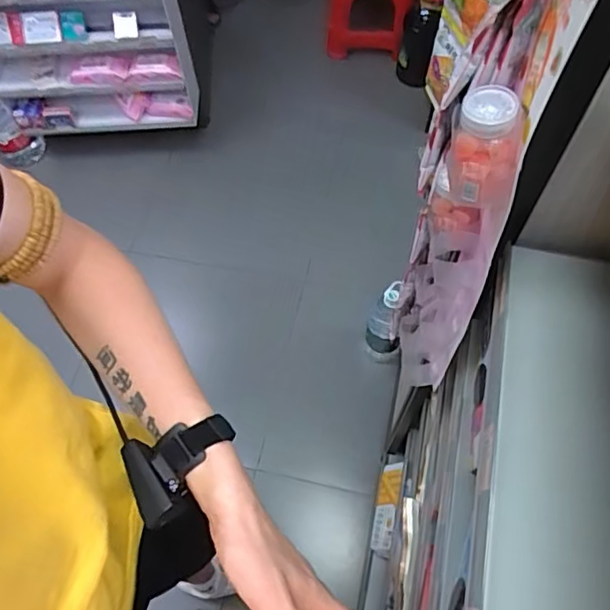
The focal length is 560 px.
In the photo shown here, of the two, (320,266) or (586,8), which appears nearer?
(586,8)

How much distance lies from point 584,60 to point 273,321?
4.895 ft

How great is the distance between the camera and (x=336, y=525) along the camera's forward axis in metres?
1.47

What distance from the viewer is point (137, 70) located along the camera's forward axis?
5.357 feet

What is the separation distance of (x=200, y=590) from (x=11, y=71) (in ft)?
5.02

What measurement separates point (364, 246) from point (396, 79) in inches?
27.92

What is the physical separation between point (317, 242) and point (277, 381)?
1.589 feet

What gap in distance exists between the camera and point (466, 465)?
2.091 feet

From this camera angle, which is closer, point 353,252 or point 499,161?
point 499,161

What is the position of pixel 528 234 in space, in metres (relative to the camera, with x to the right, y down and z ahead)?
(0.227, -0.072, 0.568)

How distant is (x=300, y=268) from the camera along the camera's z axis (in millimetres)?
1859

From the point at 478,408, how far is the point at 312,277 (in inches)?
48.00

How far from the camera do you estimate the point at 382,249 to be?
69.78 inches

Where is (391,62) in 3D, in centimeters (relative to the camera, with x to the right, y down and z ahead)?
(32.1, -89.7, 206.7)

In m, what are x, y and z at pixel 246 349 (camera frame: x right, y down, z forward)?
(-0.194, 0.147, 1.851)

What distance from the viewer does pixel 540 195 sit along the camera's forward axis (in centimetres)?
53.0

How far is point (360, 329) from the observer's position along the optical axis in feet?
5.66

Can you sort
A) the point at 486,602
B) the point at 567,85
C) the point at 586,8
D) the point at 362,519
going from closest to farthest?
the point at 586,8
the point at 567,85
the point at 486,602
the point at 362,519

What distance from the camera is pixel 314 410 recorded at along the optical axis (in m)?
1.72

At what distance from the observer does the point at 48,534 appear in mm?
365

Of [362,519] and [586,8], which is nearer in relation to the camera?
[586,8]

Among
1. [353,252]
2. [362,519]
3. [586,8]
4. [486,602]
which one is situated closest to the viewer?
[586,8]

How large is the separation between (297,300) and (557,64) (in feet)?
4.88
